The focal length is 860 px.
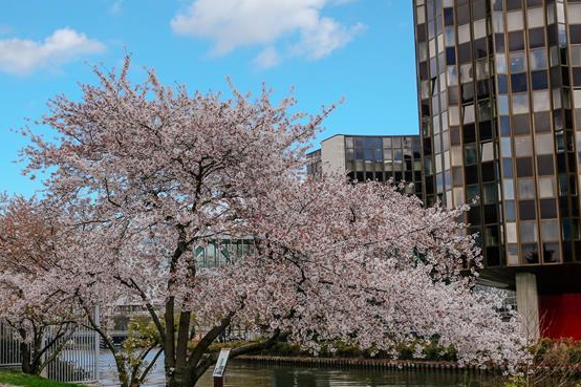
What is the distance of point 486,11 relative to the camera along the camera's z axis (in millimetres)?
58571

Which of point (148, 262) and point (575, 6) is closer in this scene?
point (148, 262)

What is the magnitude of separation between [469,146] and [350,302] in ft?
133

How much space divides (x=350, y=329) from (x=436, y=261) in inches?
164

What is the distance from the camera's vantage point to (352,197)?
72.3 ft

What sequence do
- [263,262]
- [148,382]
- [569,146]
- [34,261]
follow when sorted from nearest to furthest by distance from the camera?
1. [263,262]
2. [34,261]
3. [148,382]
4. [569,146]

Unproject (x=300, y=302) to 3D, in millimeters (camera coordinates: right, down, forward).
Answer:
(230, 2592, 20487)

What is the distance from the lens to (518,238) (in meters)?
55.8

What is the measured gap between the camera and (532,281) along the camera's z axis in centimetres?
5668

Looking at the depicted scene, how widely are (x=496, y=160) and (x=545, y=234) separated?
5.71 metres

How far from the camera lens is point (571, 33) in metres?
56.3

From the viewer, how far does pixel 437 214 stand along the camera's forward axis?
23.6 meters

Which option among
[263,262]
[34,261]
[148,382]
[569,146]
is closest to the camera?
[263,262]

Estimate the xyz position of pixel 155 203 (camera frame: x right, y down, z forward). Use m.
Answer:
(-3.37, 0.26, 21.29)

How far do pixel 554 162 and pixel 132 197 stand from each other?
39.8 m

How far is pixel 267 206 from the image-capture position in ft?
68.4

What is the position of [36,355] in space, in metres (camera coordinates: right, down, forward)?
(-9.37, 5.96, 31.16)

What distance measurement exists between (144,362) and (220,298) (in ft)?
37.7

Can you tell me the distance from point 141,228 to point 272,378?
30.3 metres

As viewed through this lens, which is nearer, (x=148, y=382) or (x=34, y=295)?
(x=34, y=295)

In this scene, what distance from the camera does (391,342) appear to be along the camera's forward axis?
21728 mm

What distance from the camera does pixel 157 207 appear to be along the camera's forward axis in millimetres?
21283
